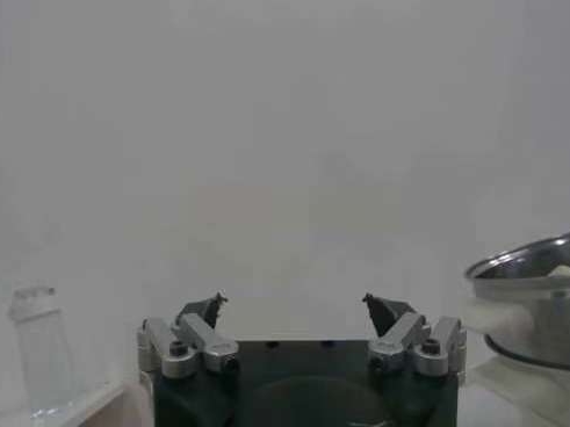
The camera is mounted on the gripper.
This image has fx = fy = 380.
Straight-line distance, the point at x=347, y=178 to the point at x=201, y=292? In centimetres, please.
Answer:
31.5
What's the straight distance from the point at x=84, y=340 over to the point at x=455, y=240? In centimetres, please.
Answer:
66.5
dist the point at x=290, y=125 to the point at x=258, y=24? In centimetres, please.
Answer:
17.9
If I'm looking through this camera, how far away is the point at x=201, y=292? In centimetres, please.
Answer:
65.2
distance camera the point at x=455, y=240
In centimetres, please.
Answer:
62.8
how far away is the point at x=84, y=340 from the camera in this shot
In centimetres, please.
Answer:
66.8
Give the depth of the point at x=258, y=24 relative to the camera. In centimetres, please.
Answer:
63.8
